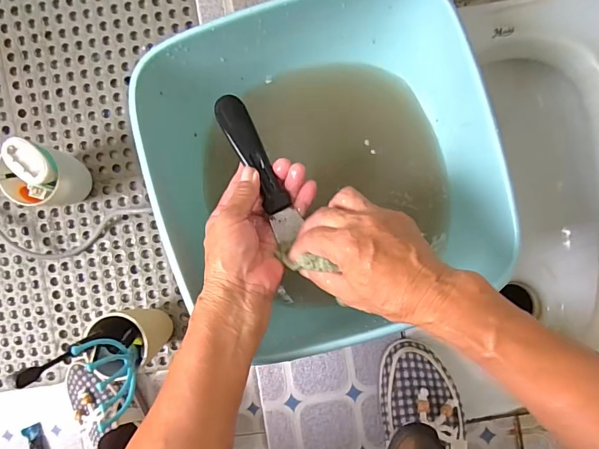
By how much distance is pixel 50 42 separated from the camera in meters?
0.616

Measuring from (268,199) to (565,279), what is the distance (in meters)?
0.468

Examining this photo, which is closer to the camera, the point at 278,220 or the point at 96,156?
the point at 278,220

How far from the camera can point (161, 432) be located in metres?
0.277

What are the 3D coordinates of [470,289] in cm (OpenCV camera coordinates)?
(12.2, 4.7, 28.7)

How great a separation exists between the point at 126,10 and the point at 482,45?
0.486 meters

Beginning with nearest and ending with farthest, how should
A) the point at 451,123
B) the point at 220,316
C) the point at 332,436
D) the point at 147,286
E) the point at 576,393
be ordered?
the point at 576,393 → the point at 220,316 → the point at 451,123 → the point at 332,436 → the point at 147,286

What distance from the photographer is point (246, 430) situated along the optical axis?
1.910 feet

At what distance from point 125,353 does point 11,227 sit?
307mm

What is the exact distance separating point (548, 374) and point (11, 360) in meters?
0.701

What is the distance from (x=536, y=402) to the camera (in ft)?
0.884

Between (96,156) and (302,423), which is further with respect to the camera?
(96,156)

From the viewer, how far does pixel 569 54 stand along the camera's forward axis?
1.689 feet

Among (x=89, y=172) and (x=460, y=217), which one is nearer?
(x=460, y=217)

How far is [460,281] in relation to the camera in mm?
292

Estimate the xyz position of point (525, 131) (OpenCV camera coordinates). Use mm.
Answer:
(310, -126, 571)

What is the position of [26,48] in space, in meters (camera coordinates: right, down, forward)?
(-0.391, -0.249, 0.617)

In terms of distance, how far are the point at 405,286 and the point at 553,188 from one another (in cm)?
40.4

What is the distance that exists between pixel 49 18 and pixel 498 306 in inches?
27.16

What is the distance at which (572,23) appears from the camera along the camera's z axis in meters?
0.517

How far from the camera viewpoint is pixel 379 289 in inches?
11.78

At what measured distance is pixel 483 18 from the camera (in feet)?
1.689

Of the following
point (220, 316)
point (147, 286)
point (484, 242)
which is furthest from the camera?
point (147, 286)
